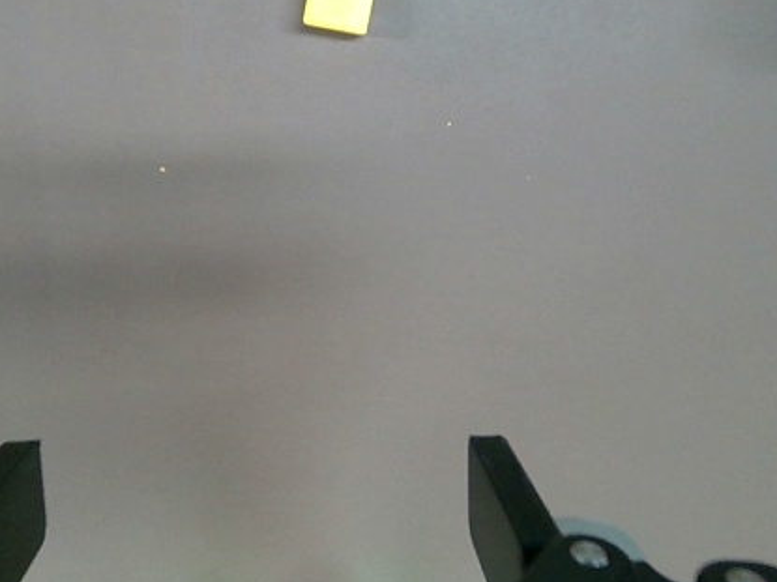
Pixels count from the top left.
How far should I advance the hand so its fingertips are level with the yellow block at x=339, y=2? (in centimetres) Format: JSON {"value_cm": 40.6}
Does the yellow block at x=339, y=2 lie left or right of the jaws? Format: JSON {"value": "right"}
